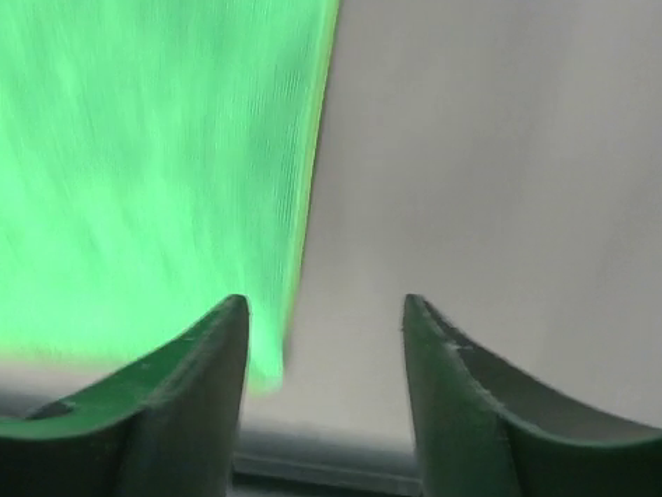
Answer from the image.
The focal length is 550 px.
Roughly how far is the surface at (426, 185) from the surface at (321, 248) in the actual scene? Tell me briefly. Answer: Around 47 mm, point to point.
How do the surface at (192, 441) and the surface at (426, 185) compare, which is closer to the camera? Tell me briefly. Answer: The surface at (192, 441), it seems.
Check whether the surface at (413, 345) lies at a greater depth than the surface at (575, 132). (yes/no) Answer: No
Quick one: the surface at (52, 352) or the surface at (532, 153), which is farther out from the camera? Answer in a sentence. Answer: The more distant is the surface at (52, 352).
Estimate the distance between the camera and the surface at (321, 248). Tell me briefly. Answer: Somewhere near 217 mm.
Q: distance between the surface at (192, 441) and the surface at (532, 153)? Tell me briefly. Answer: About 164 mm.
